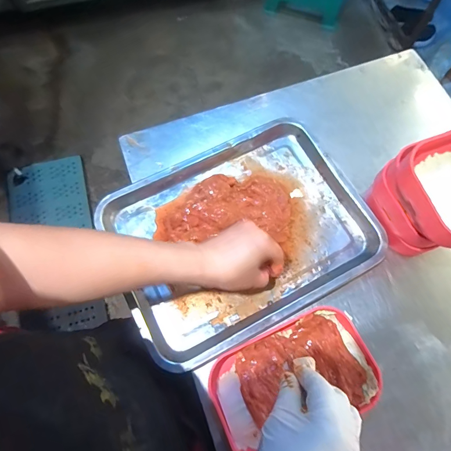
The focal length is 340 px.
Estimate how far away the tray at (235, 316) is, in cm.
47.1
